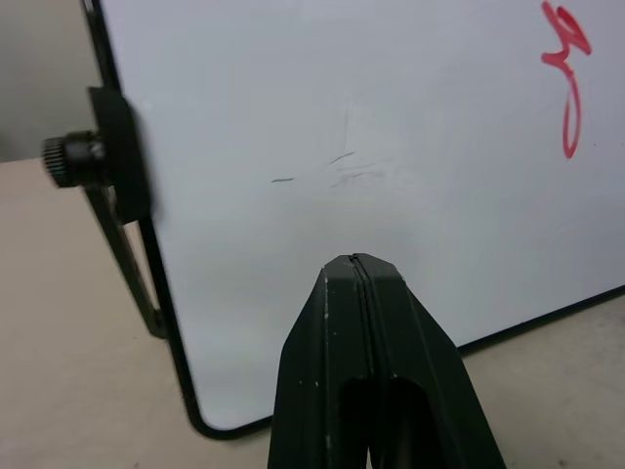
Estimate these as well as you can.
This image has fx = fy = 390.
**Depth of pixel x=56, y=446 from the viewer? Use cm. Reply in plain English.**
Close to 15 cm.

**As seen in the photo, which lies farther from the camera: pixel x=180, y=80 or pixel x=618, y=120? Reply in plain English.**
Probably pixel x=618, y=120.

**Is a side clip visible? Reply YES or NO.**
YES

